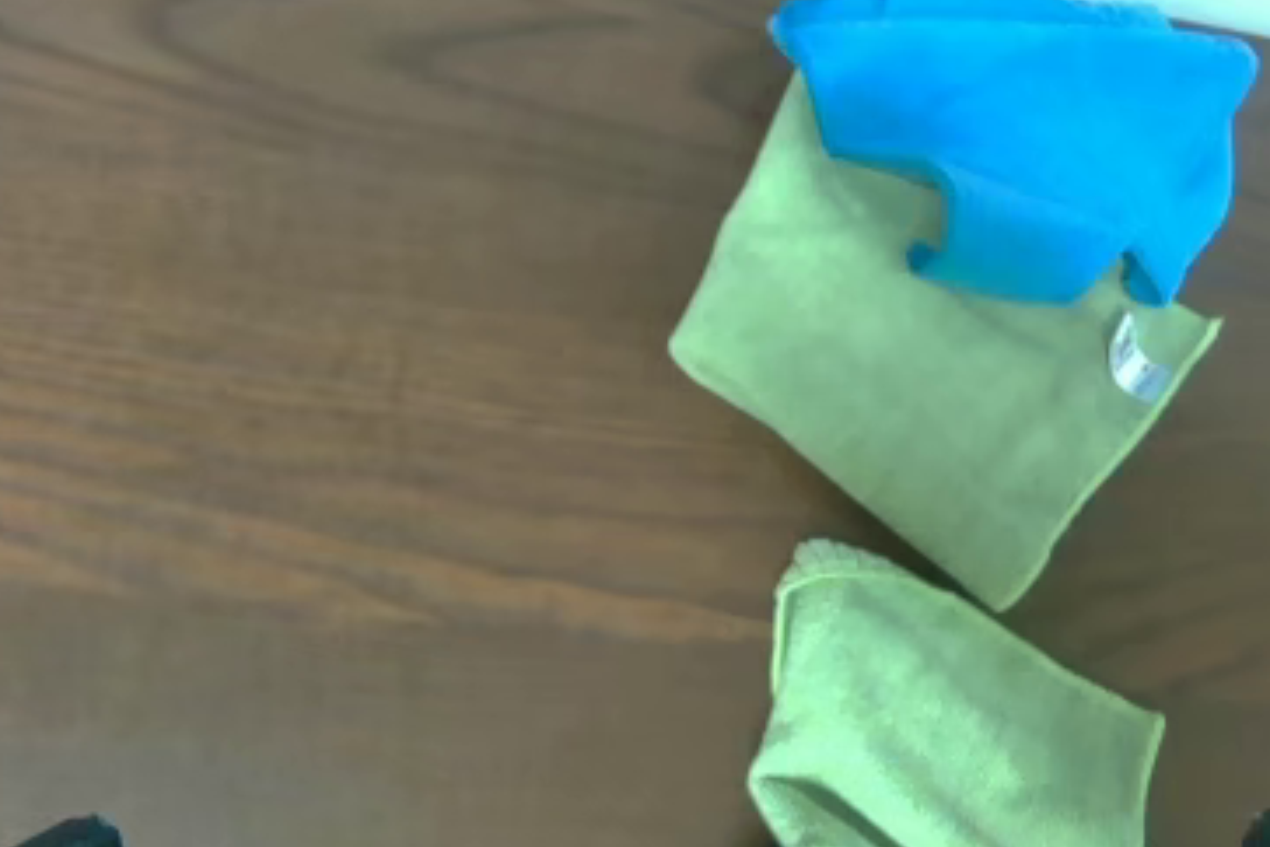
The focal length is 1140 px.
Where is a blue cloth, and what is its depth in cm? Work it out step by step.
Pixel: (1030, 99)
Edge pixels: (784, 51), (1225, 211)
Span in the image = sqrt((1225 - 784)^2 + (211 - 51)^2) = 469 px
Real span ≈ 20.6 cm
Distance = focal length * real span / span in the image = 1140 * 20.6 / 469 = 50.1 cm
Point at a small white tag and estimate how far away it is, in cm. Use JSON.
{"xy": [1138, 372], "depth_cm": 48.7}
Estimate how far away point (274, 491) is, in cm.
41.4
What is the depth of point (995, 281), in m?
0.467
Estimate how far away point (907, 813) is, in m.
0.378
